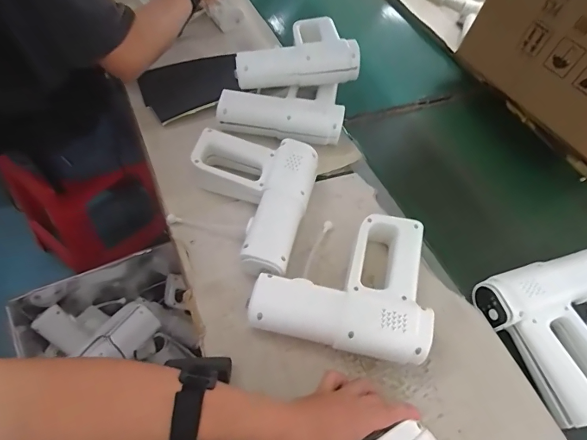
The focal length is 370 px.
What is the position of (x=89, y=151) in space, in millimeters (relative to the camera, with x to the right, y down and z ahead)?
(-437, -147, 779)

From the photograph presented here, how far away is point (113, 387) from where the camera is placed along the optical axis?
12.47 inches

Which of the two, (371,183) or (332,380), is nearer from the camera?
(332,380)

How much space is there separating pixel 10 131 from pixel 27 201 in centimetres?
38.3

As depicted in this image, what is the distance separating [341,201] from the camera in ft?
1.938

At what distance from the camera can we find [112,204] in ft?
4.514

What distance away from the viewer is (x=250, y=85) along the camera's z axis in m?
0.645

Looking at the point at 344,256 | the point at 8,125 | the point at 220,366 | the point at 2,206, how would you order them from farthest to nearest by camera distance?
the point at 2,206, the point at 8,125, the point at 344,256, the point at 220,366

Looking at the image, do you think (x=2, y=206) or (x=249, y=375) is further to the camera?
(x=2, y=206)

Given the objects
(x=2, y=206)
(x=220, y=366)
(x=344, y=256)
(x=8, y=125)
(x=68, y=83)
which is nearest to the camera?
(x=220, y=366)

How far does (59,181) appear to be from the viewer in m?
0.860

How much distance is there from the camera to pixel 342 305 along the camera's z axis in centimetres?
43.2

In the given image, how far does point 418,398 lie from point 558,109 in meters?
0.576

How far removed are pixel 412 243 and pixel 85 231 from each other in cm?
96.6

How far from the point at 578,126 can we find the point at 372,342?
1.831 feet

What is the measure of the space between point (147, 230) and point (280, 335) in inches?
32.86

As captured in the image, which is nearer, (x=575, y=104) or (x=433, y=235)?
(x=575, y=104)

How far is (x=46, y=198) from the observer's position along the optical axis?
98.9 cm

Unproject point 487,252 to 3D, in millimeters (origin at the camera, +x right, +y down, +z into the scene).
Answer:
(415, 70, 807)

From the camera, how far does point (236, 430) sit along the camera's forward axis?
34.7 cm

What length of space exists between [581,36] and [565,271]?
1.326ft

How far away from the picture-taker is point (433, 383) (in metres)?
0.446

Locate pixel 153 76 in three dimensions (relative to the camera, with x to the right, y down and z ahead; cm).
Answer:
(-26.4, -27.0, 68.9)
